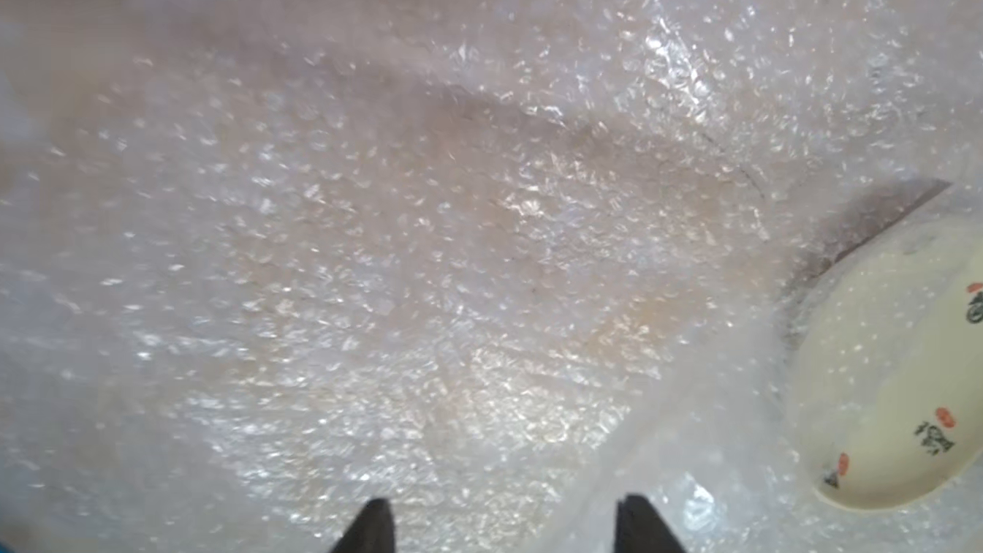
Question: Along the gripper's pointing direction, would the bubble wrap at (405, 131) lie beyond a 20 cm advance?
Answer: nope

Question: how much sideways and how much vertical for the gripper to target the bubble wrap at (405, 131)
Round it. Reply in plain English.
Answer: Aiming the tool tip at the bubble wrap at (405, 131) without moving forward requires 4 cm to the left and 4 cm up.

